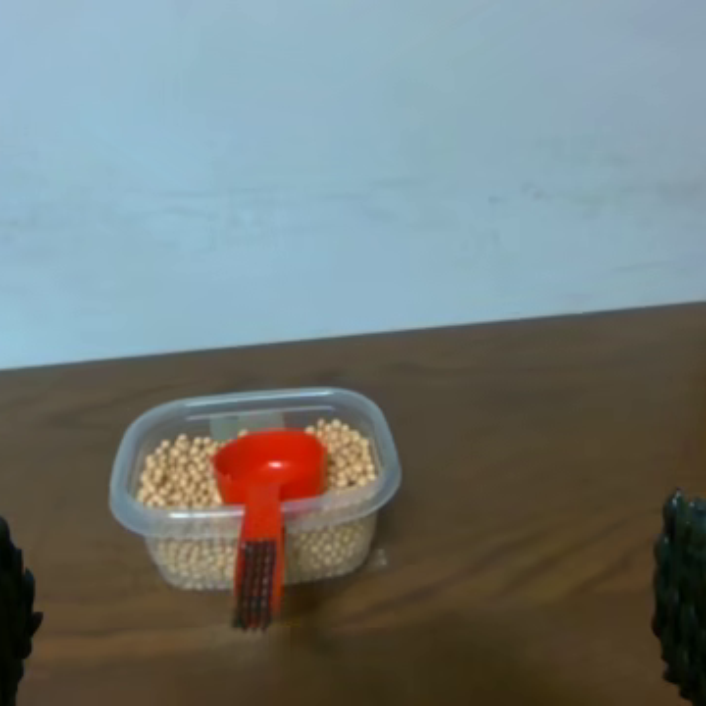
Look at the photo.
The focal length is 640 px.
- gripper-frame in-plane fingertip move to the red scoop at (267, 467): 3.6 cm left, 15.2 cm down
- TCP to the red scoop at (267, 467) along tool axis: 24.7 cm
